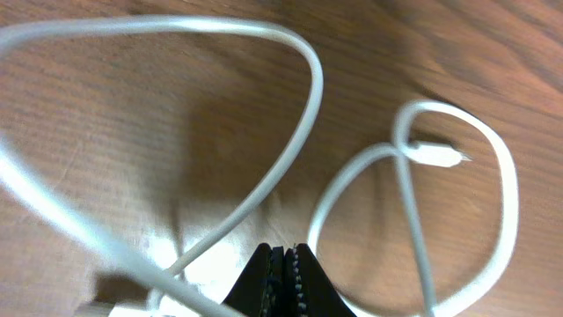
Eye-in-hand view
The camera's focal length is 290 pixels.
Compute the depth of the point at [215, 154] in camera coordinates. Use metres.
0.111

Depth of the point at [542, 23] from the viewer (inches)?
5.0

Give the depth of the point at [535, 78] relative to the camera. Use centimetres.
13.2

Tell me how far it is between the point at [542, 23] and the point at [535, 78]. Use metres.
0.024

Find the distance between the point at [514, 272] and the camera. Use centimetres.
15.0

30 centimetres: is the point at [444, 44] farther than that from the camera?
no

